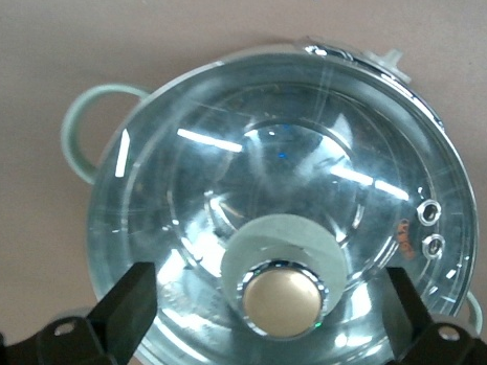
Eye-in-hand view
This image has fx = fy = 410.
- distance camera the lid knob
Roughly is fine. Tell me briefly.
- The lid knob is at a depth of 0.19 meters.
- Looking at the picture, what's the actual width of the lid knob? Roughly is fine. Tell me briefly.
- To grasp the lid knob, the gripper must open about 0.04 meters.
